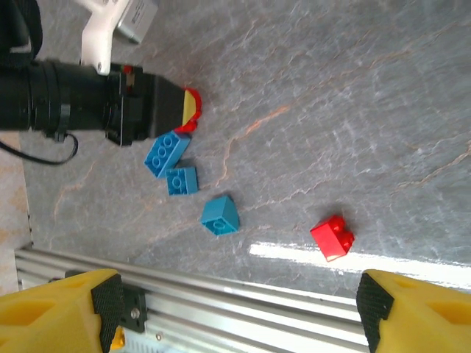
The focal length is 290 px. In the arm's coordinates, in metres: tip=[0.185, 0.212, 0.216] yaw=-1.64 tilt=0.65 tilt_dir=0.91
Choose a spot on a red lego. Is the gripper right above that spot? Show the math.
Red lego: pixel (332, 237)
Going straight down, the gripper lands at: (356, 191)
Gap right in the picture ≈ -0.012 m
Gap up in the picture ≈ -0.037 m
Picture right, in the arm's axes = (cos(yaw), sin(yaw)) = (cos(-1.64), sin(-1.64)) = (-0.069, -0.998)
Picture up, in the arm's axes = (-sin(yaw), cos(yaw)) = (0.998, -0.069)
Move = gap right × picture right + gap up × picture up = -0.012 × (-0.069, -0.998) + (-0.037) × (0.998, -0.069) = (-0.036, 0.015) m
Goal = tip + move = (0.185, 0.212) + (-0.036, 0.015) = (0.149, 0.227) m
Length of the move = √((-0.036)² + 0.015²) = 0.039 m
Lined up (within 0.02 m)? 0.039 ≥ 0.02, so no
